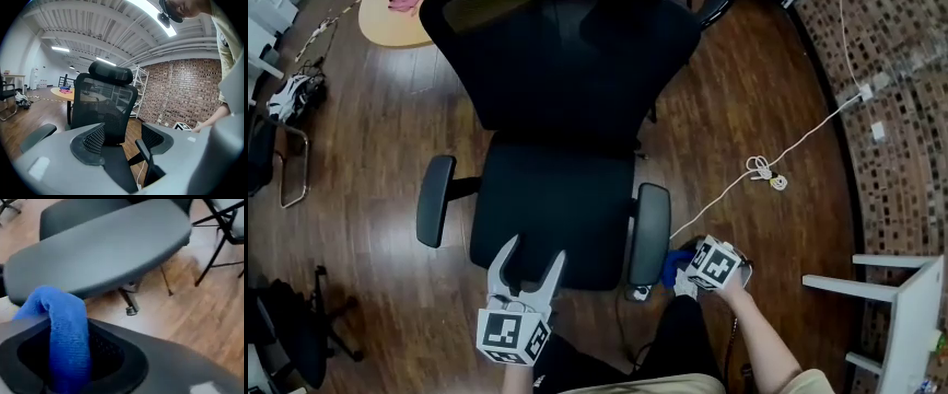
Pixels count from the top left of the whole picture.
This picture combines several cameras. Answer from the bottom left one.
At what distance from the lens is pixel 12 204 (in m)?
0.980

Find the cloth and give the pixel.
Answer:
(62,343)

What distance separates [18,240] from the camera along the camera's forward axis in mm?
841

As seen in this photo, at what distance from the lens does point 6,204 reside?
2.611 feet

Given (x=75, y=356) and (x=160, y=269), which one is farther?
(x=160, y=269)

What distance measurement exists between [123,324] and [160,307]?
0.796ft

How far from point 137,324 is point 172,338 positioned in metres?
0.221

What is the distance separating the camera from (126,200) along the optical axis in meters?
0.427

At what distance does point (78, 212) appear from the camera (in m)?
0.398

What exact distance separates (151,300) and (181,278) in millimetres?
247

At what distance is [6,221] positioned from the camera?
89.6 centimetres

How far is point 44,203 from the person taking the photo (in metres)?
0.968

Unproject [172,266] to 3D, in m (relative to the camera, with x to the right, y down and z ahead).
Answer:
(0.355, -0.186, 0.857)

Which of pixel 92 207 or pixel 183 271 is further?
pixel 183 271

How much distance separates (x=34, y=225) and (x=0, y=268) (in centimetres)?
91.5

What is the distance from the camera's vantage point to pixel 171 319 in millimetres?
794

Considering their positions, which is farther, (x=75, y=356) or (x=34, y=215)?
(x=34, y=215)

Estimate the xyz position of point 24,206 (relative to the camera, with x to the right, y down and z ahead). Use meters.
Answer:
(-1.251, -1.144, 0.960)
